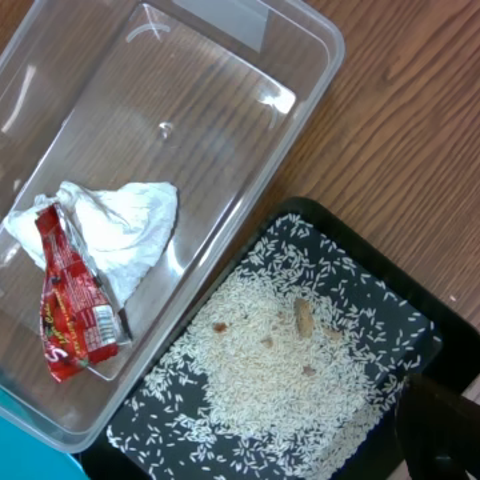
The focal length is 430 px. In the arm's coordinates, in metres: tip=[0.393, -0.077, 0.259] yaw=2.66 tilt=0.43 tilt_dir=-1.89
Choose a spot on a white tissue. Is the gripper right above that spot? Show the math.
White tissue: pixel (122, 219)
Where the gripper would land: (213, 279)
Error right in the picture ≈ -0.073 m
Error up in the picture ≈ 0.049 m
Picture right, in the arm's axes = (cos(yaw), sin(yaw)) = (cos(2.66), sin(2.66)) = (-0.886, 0.463)
Picture up, in the arm's axes = (-sin(yaw), cos(yaw)) = (-0.463, -0.886)
Move = error right * picture right + error up * picture up = -0.073 * (-0.886, 0.463) + 0.049 * (-0.463, -0.886) = (0.042, -0.077) m
New position = tip + move = (0.393, -0.077) + (0.042, -0.077) = (0.435, -0.154) m
Length of the move = sqrt(0.042^2 + (-0.077)^2) = 0.088 m
Lined up (within 0.02 m)? 0.088 >= 0.02, so no
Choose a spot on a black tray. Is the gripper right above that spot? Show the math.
Black tray: pixel (456, 348)
Where the gripper would land: (213, 279)
Error right in the picture ≈ 0.187 m
Error up in the picture ≈ -0.049 m
Picture right, in the arm's axes = (cos(yaw), sin(yaw)) = (cos(2.66), sin(2.66)) = (-0.886, 0.463)
Picture up, in the arm's axes = (-sin(yaw), cos(yaw)) = (-0.463, -0.886)
Move = error right * picture right + error up * picture up = 0.187 * (-0.886, 0.463) + (-0.049) * (-0.463, -0.886) = (-0.143, 0.130) m
New position = tip + move = (0.393, -0.077) + (-0.143, 0.130) = (0.250, 0.053) m
Length of the move = sqrt((-0.143)^2 + 0.130^2) = 0.193 m
Lined up (within 0.02 m)? 0.193 >= 0.02, so no
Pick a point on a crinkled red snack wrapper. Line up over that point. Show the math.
Crinkled red snack wrapper: pixel (80, 327)
Where the gripper would land: (213, 279)
Error right in the picture ≈ -0.104 m
Error up in the picture ≈ -0.037 m
Picture right, in the arm's axes = (cos(yaw), sin(yaw)) = (cos(2.66), sin(2.66)) = (-0.886, 0.463)
Picture up, in the arm's axes = (-sin(yaw), cos(yaw)) = (-0.463, -0.886)
Move = error right * picture right + error up * picture up = -0.104 * (-0.886, 0.463) + (-0.037) * (-0.463, -0.886) = (0.109, -0.015) m
New position = tip + move = (0.393, -0.077) + (0.109, -0.015) = (0.502, -0.092) m
Length of the move = sqrt(0.109^2 + (-0.015)^2) = 0.110 m
Lined up to begin with (within 0.02 m)? 0.110 >= 0.02, so no
